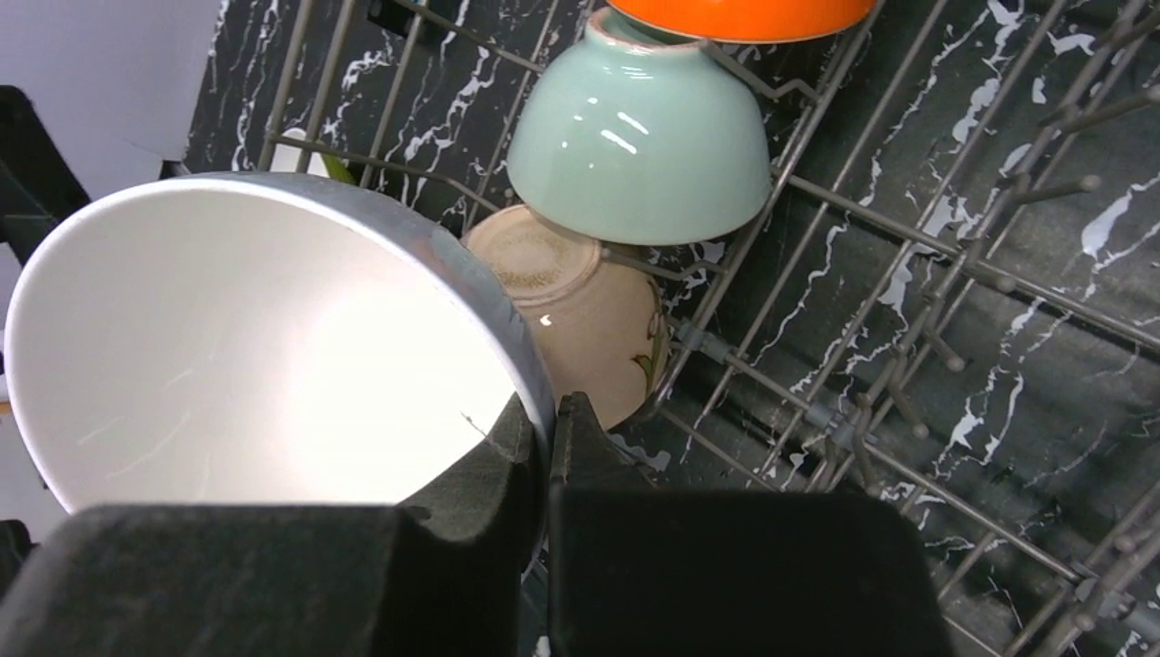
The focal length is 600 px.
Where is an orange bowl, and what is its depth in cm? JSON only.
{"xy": [774, 26], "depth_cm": 21.0}
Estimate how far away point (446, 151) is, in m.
0.448
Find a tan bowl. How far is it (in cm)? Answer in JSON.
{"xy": [586, 300], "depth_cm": 23.5}
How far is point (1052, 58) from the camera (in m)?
0.251
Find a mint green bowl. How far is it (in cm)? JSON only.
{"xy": [638, 153], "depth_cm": 22.4}
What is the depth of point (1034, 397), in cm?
25.8
